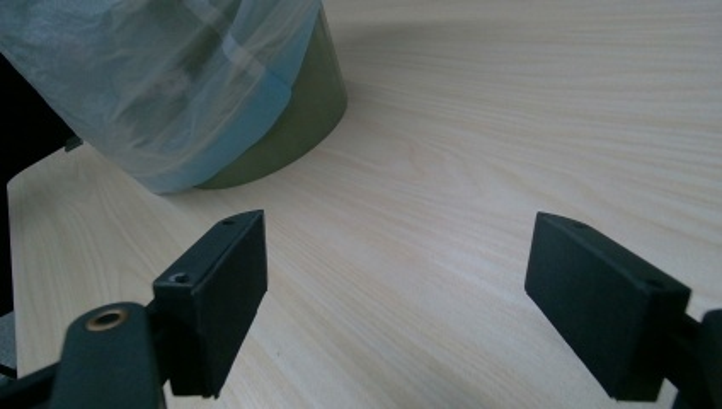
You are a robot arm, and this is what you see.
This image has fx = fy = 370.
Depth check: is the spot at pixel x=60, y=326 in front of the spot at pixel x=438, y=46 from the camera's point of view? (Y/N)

Y.

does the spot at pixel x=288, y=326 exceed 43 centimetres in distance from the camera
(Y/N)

N.

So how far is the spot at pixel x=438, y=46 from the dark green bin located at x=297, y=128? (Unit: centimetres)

It comes to 16.8 centimetres.

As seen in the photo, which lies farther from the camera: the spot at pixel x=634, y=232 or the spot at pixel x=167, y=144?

The spot at pixel x=167, y=144 is farther.

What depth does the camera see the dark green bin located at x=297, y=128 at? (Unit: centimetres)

About 26.6 centimetres from the camera.

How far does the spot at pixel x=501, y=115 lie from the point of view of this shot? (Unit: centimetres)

Estimated at 23.9 centimetres.

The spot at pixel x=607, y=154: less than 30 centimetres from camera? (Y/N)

Y.

